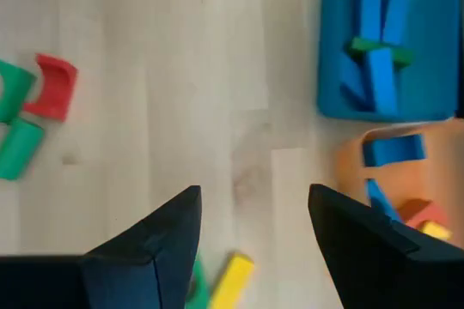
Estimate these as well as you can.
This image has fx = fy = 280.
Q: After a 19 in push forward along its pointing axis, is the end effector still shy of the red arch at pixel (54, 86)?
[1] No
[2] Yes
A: 1
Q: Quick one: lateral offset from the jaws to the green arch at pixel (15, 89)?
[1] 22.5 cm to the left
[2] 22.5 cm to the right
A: 1
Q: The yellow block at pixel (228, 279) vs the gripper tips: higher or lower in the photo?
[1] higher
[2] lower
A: 2
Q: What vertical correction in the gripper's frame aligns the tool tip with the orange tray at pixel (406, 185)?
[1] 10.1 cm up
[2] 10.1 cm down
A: 2
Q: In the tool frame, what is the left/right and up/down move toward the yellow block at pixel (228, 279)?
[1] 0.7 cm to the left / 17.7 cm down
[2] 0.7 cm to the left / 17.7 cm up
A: 1
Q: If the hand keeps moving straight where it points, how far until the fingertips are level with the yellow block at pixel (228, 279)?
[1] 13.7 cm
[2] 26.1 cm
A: 1
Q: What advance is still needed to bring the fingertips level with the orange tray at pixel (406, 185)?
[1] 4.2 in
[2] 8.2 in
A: 2
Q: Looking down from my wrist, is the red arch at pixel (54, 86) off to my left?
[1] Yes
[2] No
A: 1
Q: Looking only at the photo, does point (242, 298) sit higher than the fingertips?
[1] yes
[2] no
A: 2
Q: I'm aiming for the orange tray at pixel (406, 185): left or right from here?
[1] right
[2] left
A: 1
